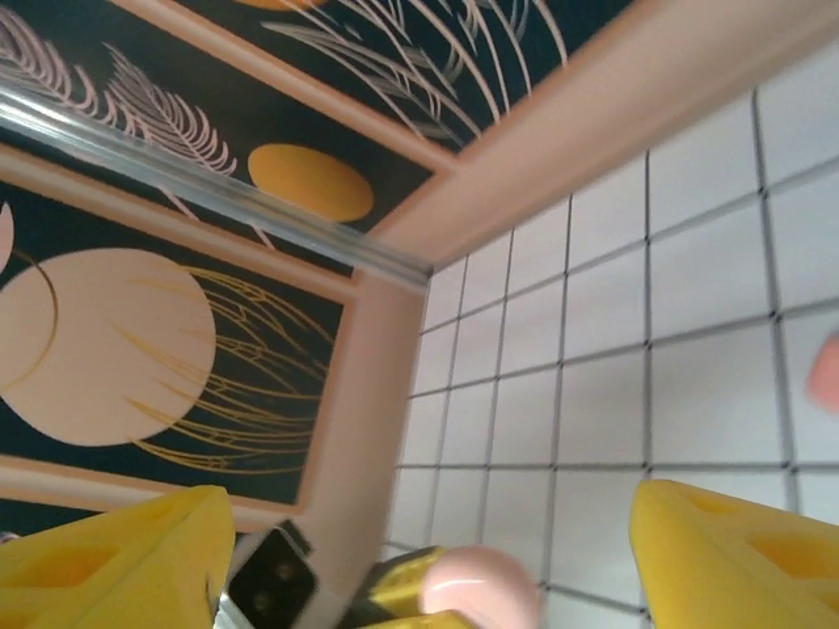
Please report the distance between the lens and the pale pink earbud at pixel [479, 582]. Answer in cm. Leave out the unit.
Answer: 19.9
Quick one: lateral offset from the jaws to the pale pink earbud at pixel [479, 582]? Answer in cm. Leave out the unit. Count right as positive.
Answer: 2.1
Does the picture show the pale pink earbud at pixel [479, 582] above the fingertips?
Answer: No.
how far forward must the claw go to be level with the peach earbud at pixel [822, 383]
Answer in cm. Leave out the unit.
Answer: 18.0
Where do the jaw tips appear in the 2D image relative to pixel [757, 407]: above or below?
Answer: Below.
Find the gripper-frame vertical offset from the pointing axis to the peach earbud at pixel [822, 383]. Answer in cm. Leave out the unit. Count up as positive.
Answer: -9.2
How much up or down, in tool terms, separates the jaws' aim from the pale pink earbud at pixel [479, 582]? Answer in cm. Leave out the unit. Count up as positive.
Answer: -10.8
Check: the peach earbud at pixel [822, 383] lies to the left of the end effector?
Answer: No.
